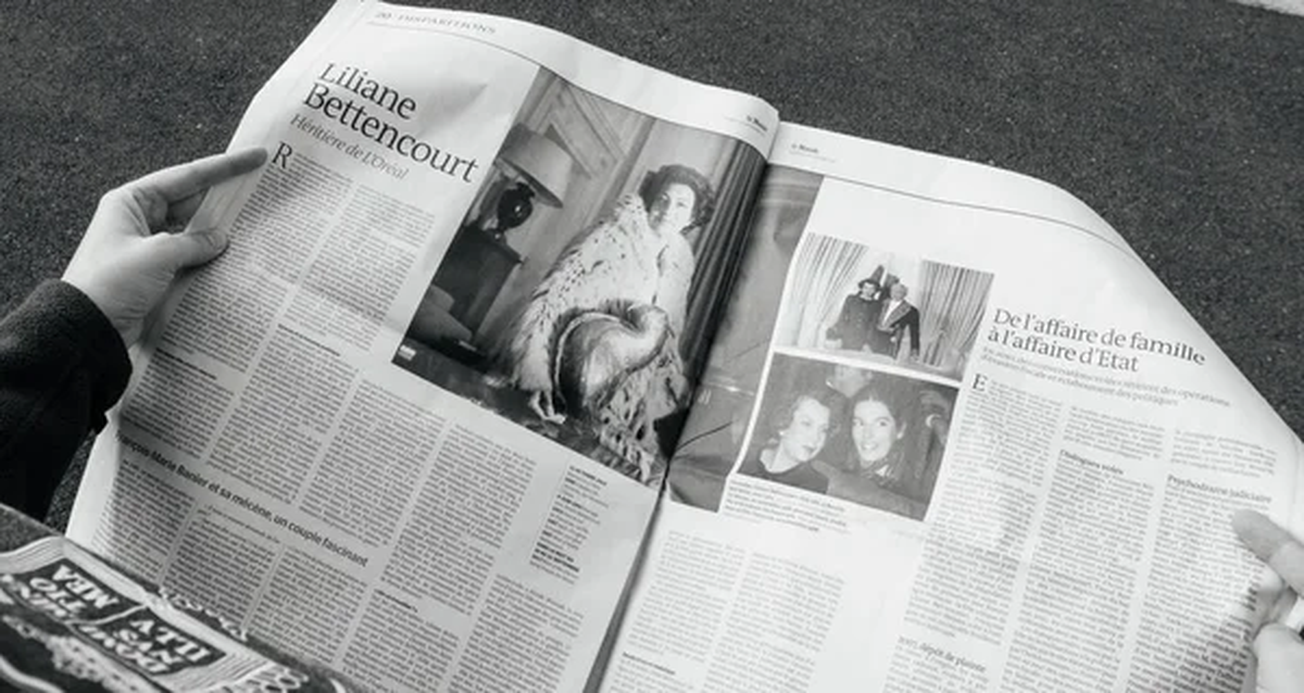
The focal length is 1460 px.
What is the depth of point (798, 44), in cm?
121.3
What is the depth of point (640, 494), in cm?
95.4
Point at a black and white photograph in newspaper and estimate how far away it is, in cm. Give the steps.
Location: (590, 274)
Edges: (529, 426), (650, 118)
Size in the image = sqrt((650 - 529)^2 + (426 - 118)^2) = 331 px
Physical size ≈ 22.5 cm
Depth = focal length * physical size / size in the image = 1460 * 22.5 / 331 = 99.2 cm
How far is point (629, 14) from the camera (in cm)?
123.4
